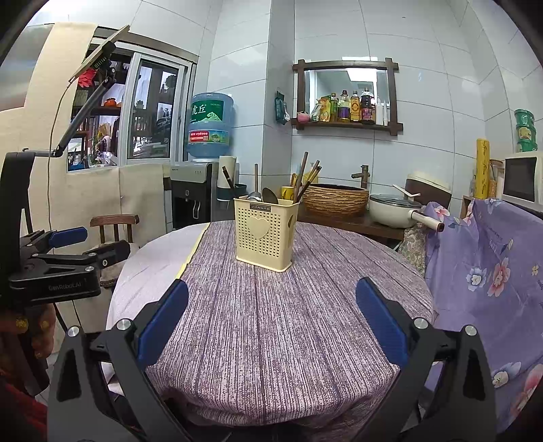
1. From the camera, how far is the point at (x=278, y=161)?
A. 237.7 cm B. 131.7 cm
B
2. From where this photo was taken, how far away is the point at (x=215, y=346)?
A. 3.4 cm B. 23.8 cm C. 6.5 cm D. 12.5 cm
B
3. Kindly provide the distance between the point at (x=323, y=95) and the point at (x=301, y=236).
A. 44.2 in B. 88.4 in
A
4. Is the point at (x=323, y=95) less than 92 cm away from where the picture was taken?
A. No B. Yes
A
